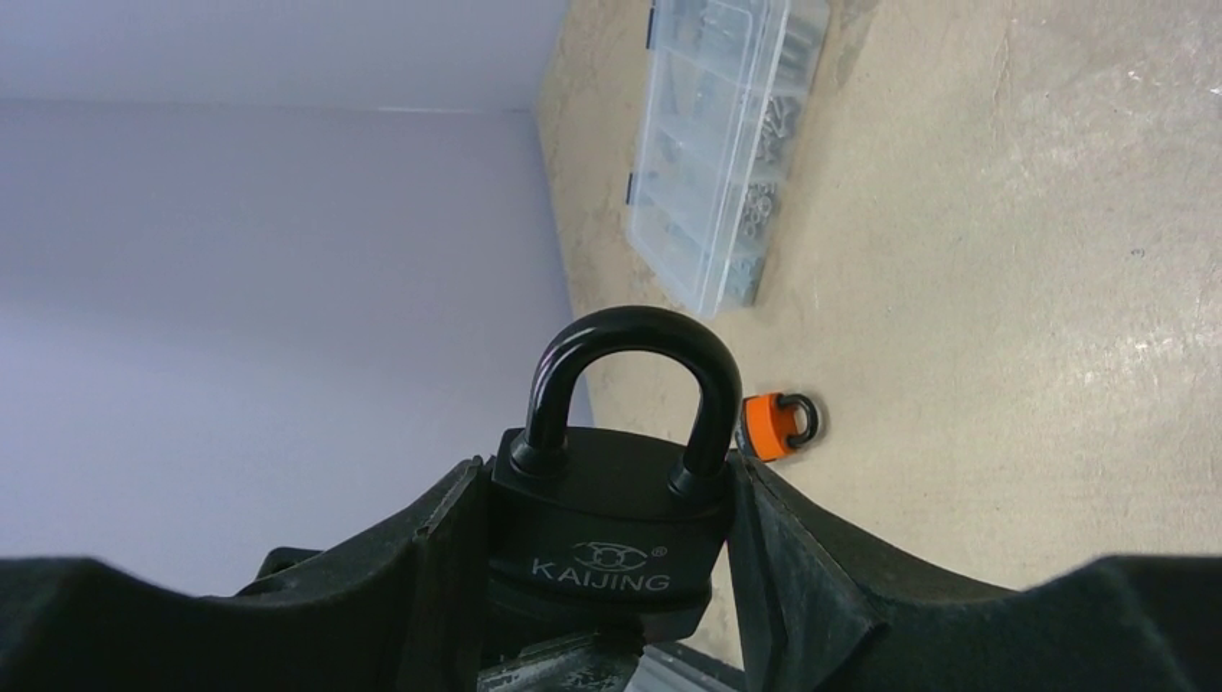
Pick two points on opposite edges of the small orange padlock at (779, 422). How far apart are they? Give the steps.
Real size ≈ 4.3 cm
Edges: (779, 392), (779, 459)
Size in pixels = 459 - 392 = 67 px
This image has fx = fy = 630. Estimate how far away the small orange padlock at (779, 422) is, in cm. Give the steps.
Distance = focal length · real size / size in pixels = 630 · 4.3 / 67 = 40.4 cm
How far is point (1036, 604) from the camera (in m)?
0.042
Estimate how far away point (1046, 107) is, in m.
0.239
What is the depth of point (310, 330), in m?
0.737
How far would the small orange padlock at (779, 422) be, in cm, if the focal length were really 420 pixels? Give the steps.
Distance = focal length · real size / size in pixels = 420 · 4.3 / 67 = 27.0 cm
